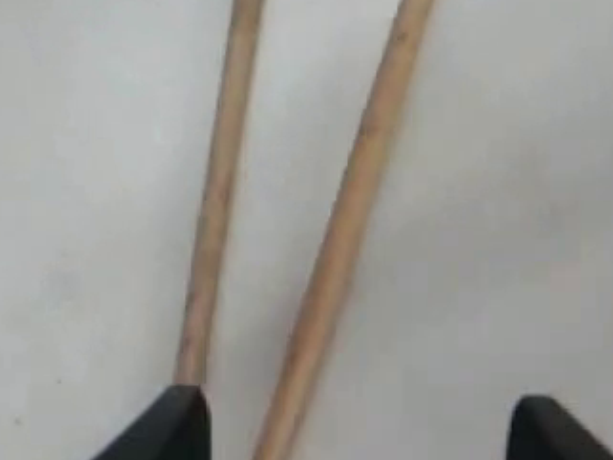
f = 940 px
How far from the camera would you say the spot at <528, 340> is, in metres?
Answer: Approx. 0.228 m.
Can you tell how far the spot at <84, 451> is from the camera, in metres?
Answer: Approx. 0.243 m.
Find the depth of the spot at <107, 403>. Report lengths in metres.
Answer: Approx. 0.240 m.
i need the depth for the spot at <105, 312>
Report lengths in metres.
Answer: Approx. 0.235 m.
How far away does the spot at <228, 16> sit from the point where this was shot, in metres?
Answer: Approx. 0.219 m.
